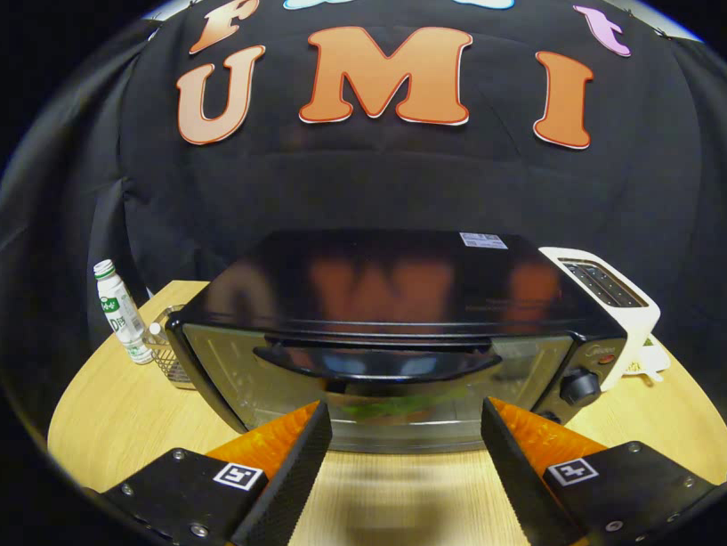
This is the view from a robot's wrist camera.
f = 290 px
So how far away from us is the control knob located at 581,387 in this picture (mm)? 136
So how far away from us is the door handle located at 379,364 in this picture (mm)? 136
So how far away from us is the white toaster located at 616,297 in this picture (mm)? 227
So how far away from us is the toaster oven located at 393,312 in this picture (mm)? 168
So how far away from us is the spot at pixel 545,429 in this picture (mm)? 88
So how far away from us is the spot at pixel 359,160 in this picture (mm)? 555
